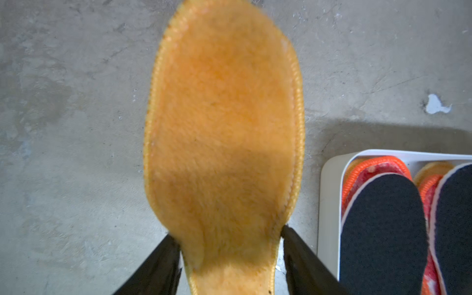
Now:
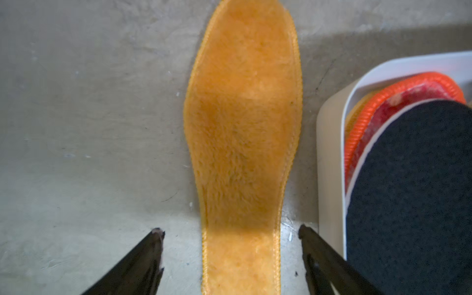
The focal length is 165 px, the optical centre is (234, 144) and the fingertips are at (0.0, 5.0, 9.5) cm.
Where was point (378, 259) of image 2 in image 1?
[358, 274]
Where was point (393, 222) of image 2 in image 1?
[368, 249]
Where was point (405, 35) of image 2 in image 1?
[379, 126]
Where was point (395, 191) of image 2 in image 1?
[370, 227]
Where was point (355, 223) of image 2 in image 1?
[344, 246]
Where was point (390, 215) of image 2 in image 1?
[366, 243]
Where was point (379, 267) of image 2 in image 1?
[359, 280]
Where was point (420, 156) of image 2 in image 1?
[385, 206]
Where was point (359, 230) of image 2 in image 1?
[347, 252]
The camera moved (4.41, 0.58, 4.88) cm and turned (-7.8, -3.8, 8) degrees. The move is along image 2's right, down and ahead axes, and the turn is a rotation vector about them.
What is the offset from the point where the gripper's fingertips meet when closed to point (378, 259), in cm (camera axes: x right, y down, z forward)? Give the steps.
Match in image 1: (358, 274)
Lens distortion: small, but non-square pixels can throw off triangulation
Depth by eye ≈ 9.5 cm
Right of the camera ≈ 8.3 cm
Down from the camera ≈ 6.2 cm
Offset = (right, down, depth) - fingertips = (8.3, 6.2, 9.5) - (0.0, 5.0, 9.5) = (8.3, 1.2, 0.0) cm
Would the fingertips close on that exact spot? no
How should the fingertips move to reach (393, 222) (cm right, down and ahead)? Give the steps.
Match in image 1: (368, 249)
Lens distortion: small, but non-square pixels can throw off triangulation
Depth by eye ≈ 9.2 cm
Right of the camera ≈ 8.9 cm
Down from the camera ≈ 4.1 cm
Offset = (right, down, depth) - fingertips = (8.9, 4.1, 9.2) - (0.0, 5.0, 9.5) = (8.9, -0.9, -0.3) cm
Would the fingertips close on that exact spot? no
